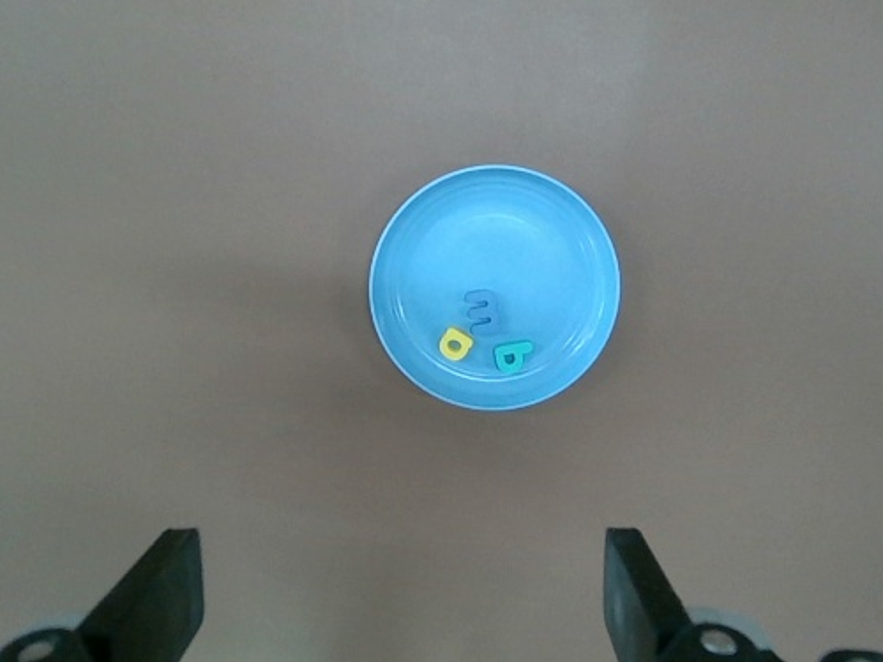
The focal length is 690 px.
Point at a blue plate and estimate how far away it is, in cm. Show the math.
Location: (497, 269)
Opposite edges: (369, 287), (618, 287)
Size in pixels = 618 - 369 = 249 px
Actual size ≈ 19.7 cm
Distance = focal length · actual size / size in pixels = 690 · 19.7 / 249 = 54.6 cm
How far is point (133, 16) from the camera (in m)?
0.524
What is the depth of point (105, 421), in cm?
58.5
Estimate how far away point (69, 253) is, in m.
0.559
